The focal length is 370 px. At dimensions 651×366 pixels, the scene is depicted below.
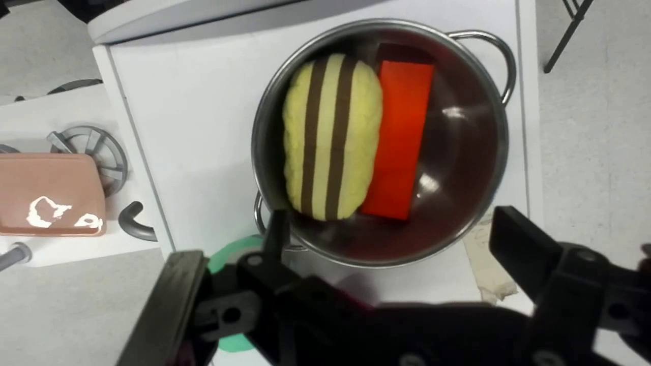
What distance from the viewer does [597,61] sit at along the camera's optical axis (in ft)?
3.373

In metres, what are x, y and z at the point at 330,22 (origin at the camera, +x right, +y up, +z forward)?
(0.004, 0.097, 0.226)

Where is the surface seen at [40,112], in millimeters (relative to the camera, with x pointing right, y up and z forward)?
(-487, 121, 640)

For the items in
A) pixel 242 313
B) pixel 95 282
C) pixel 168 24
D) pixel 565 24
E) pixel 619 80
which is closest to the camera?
pixel 242 313

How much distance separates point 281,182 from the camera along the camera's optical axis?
21.2 cm

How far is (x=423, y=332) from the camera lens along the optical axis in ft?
0.265

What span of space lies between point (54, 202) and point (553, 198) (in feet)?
4.150

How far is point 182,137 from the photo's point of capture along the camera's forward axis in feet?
0.803

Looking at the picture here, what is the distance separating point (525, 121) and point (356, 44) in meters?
0.118

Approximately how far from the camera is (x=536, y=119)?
0.754 feet

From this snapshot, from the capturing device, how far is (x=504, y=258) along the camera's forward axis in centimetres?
15.1

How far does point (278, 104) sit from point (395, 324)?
0.143m

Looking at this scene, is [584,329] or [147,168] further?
[147,168]

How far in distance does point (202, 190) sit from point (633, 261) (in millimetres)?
1446

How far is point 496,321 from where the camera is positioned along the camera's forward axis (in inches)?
3.56

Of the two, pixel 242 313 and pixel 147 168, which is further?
pixel 147 168

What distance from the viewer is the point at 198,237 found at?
26.3 centimetres
